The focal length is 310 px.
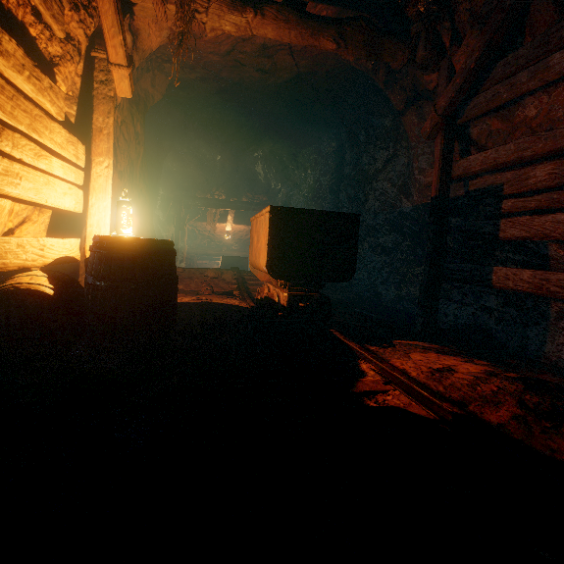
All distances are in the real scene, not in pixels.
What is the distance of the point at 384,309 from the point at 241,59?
550cm

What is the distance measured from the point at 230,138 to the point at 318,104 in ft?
10.7

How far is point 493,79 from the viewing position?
3569 millimetres

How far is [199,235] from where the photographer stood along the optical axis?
17.5 metres

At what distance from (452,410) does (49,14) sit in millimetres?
4151

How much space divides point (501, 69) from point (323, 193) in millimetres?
6115

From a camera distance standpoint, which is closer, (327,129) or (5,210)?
(5,210)

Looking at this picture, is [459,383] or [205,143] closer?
[459,383]

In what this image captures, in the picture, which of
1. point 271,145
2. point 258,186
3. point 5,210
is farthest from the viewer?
point 258,186

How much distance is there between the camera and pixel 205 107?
8386 millimetres

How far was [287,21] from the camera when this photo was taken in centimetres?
362

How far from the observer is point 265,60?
5.60 meters

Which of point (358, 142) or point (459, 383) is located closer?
point (459, 383)

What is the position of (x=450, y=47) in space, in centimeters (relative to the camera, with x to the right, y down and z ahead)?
(210, -294, 387)

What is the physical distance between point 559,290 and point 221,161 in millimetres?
10020

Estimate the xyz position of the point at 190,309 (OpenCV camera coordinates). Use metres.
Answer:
(-1.32, 0.39, 4.51)

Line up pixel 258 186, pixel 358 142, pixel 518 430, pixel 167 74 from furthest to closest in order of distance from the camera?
pixel 258 186, pixel 358 142, pixel 167 74, pixel 518 430

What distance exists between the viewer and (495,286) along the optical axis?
3.52 metres

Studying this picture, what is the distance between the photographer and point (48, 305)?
218cm

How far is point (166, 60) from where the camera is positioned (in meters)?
5.85

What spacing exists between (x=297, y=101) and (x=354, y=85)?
1435 millimetres

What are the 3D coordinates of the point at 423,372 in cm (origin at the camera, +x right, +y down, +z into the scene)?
(115, 74, 264)

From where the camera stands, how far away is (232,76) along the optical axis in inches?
252
